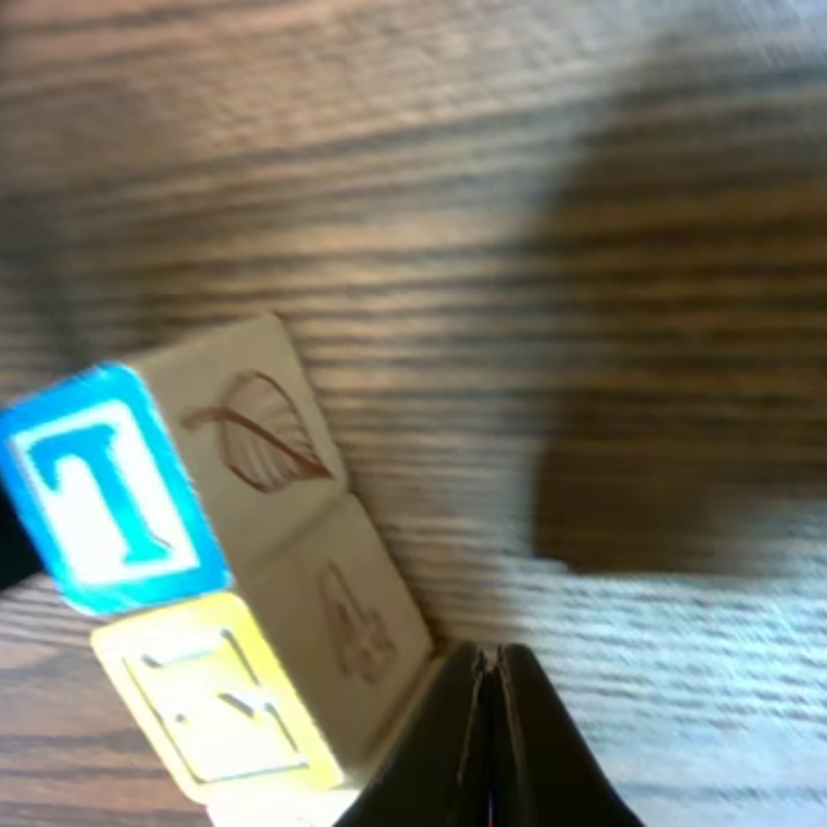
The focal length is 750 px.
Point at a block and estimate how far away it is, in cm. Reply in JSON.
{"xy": [168, 467], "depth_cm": 8.9}
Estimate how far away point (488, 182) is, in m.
0.097
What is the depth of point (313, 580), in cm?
10.3
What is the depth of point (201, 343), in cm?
9.8
